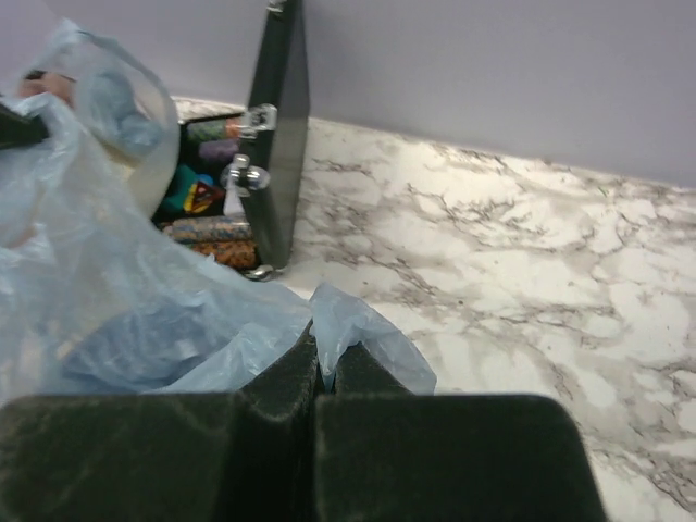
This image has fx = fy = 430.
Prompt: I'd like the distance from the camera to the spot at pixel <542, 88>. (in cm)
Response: Looks like 50.0cm.

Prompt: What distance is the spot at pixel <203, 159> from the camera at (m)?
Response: Depth: 0.686m.

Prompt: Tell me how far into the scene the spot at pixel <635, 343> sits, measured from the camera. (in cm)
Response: 46.7cm or so.

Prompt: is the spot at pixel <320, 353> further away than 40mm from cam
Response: yes

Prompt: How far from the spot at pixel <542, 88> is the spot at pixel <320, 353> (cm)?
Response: It comes to 51.4cm.

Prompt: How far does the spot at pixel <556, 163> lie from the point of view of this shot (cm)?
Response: About 58.6cm from the camera.

